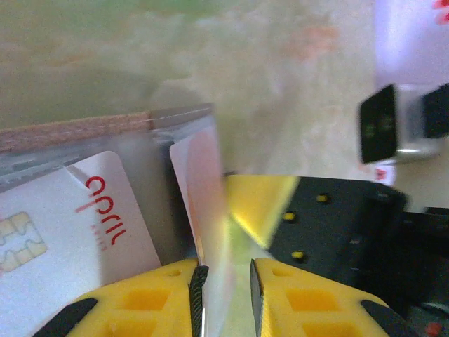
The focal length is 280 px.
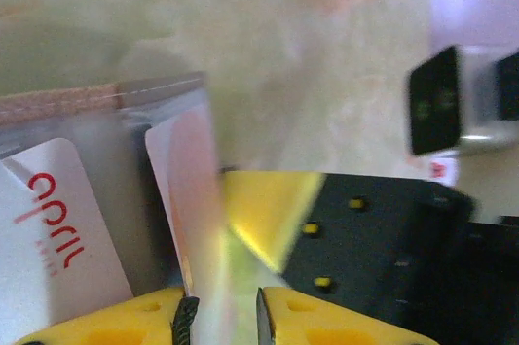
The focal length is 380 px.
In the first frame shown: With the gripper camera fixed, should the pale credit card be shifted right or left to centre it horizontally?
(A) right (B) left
A

